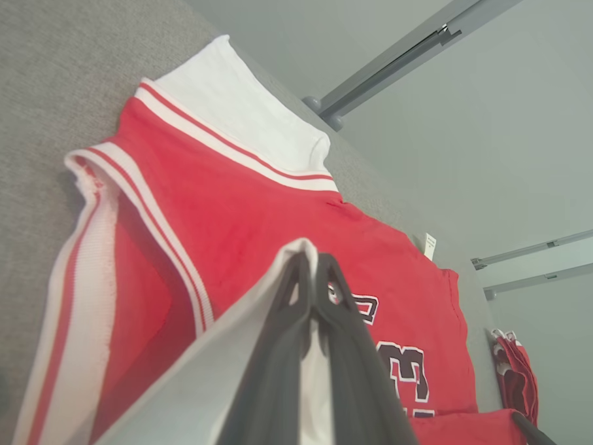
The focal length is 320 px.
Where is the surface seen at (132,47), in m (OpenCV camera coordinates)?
(-0.091, -0.097, 0.181)

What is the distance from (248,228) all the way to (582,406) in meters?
1.194

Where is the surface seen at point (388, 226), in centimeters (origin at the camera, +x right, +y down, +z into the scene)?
(9.3, 0.4, 32.3)

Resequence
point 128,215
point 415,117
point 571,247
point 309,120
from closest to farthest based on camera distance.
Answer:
1. point 128,215
2. point 309,120
3. point 415,117
4. point 571,247

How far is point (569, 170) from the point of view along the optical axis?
764 millimetres

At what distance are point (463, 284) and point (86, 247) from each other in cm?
50.9

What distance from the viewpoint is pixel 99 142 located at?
0.147m

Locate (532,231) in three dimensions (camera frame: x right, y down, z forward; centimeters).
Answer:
(79.9, 3.1, 103.9)

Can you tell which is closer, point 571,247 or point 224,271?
point 224,271

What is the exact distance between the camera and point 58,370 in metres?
0.111

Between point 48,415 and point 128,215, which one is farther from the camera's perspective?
point 128,215

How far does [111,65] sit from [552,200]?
1100mm

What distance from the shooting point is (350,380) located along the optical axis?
0.065 metres

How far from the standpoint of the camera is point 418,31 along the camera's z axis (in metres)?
0.499

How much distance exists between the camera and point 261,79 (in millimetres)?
275

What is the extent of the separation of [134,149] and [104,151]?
1.5 centimetres

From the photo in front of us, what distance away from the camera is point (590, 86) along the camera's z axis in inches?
21.97

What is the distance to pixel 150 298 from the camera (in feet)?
0.447

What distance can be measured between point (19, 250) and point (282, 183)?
5.61 inches

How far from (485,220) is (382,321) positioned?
915 millimetres

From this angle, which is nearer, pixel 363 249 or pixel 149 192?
pixel 149 192

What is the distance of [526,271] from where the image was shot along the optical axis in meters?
1.039

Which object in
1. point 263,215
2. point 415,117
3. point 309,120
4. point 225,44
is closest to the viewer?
point 263,215
